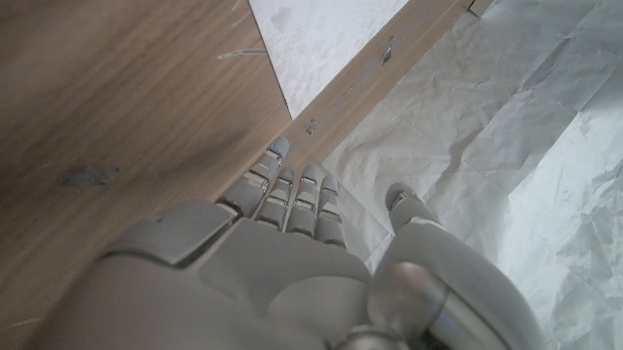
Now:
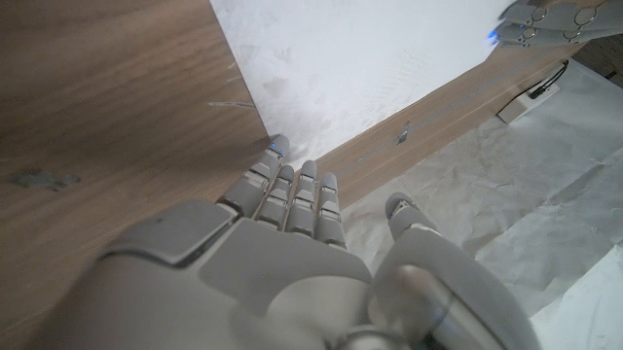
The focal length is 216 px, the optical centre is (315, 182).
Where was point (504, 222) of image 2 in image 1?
[484, 117]
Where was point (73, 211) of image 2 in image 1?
[117, 202]
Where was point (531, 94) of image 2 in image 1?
out of view
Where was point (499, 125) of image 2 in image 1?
[472, 21]
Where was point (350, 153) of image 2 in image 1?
[341, 84]
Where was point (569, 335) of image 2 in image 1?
[541, 198]
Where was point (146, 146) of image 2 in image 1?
[169, 118]
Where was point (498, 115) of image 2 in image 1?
[470, 9]
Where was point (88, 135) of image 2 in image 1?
[118, 118]
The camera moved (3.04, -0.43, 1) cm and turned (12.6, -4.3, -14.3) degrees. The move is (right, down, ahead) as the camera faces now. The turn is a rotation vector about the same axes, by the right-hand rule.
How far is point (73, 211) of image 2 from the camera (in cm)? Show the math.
Match in image 1: (117, 202)
Lens distortion: small
Without the rotation = (117, 202) rotated by (-12.6, 4.3, 14.3) degrees = (137, 202)
Parallax in x = 137 − 73 = 64 px
Pixels from centre = 137 − 315 = -178 px
Depth = (focal length × move right − pixels from centre × move ahead) ÷ parallax = (216 × 3.04 − (-178) × 1) ÷ 64 = (656.64 − (-178)) ÷ 64 = 834.64 ÷ 64 = 13.0 cm
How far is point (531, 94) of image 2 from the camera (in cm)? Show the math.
Match in image 1: out of view, so can't triangulate
Depth by eye ≈ 61.4 cm
